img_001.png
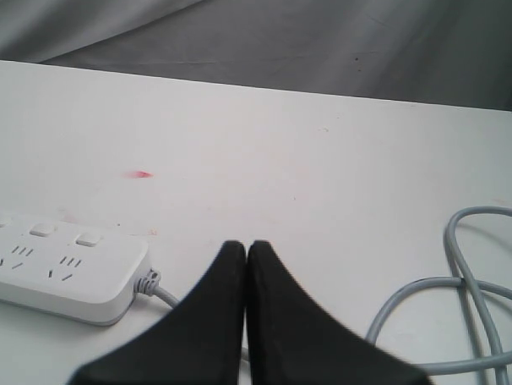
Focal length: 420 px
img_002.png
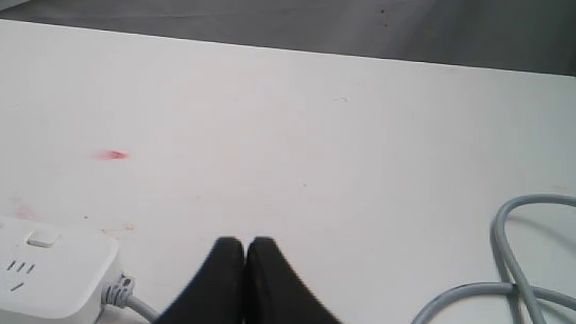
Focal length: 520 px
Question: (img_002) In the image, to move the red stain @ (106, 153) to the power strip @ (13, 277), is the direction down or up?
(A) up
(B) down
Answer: B

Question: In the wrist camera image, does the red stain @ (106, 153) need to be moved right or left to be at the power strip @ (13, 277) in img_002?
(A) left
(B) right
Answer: A

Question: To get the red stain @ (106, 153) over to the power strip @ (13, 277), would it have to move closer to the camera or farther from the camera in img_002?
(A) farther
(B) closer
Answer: B

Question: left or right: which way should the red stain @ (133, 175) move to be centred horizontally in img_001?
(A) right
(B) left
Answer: A

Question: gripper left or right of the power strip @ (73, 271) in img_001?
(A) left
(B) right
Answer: B

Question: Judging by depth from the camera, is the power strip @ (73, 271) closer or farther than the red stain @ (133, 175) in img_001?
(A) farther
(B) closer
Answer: B

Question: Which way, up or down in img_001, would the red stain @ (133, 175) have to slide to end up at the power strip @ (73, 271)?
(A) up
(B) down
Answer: B

